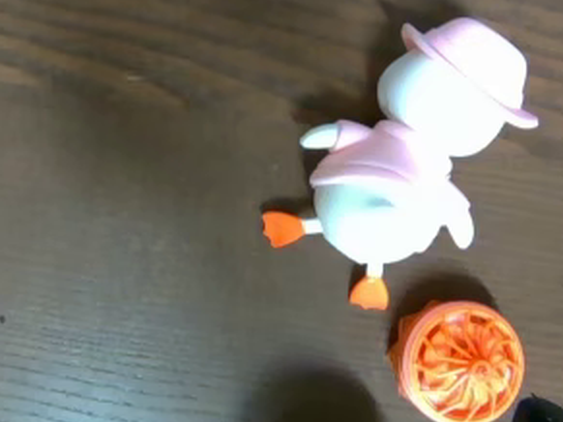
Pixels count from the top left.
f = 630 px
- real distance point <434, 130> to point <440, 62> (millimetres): 26
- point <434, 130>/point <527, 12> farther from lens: point <527, 12>
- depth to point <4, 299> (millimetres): 258
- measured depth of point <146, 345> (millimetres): 269
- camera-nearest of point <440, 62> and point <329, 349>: point <440, 62>
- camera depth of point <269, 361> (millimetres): 280
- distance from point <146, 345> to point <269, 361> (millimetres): 55
